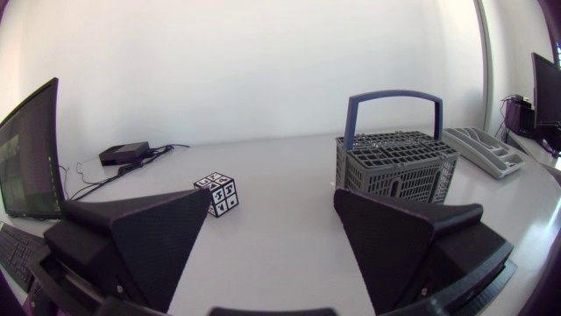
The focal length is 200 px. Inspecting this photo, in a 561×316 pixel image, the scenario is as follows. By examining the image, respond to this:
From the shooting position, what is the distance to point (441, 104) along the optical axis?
27.2 cm

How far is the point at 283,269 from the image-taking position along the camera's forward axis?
23.5cm

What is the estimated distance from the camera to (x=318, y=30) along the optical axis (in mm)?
678

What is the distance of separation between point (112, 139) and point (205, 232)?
87.0cm

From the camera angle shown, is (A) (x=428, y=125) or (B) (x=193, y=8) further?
(A) (x=428, y=125)

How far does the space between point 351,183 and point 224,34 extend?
69.0 centimetres

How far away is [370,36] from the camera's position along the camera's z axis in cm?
68.1

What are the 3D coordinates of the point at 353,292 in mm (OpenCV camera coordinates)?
(101, 185, 180)

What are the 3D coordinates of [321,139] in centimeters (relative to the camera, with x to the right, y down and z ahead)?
(18.8, -1.6, 74.5)

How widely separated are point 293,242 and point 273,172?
256 millimetres

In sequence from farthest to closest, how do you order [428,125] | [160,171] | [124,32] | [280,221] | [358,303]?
[428,125] → [124,32] → [160,171] → [280,221] → [358,303]

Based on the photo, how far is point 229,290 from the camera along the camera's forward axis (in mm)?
204

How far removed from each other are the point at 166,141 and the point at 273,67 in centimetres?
56.5

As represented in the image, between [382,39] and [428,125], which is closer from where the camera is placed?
[382,39]

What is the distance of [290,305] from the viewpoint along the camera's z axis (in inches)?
6.99

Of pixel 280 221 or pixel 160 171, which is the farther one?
pixel 160 171

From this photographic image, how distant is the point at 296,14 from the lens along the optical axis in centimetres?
65.6

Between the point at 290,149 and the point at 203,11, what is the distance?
64.5 centimetres

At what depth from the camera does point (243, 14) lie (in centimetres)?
65.1

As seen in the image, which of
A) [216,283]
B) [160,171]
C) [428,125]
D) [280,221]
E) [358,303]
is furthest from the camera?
[428,125]

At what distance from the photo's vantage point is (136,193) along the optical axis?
0.444m

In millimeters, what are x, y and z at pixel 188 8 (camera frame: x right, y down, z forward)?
(-342, -553, 627)

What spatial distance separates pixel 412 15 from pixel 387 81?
401mm
